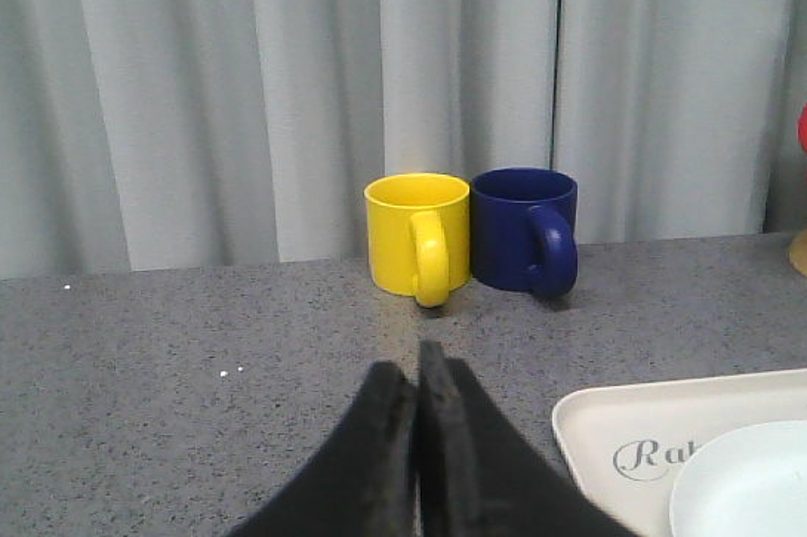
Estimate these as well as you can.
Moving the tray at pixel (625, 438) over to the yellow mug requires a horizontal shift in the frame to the left.
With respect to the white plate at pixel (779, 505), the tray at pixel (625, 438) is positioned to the left in the frame.
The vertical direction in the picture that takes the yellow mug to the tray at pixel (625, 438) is down.
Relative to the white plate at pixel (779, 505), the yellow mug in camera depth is farther.
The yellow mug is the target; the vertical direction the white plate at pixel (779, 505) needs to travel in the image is up.
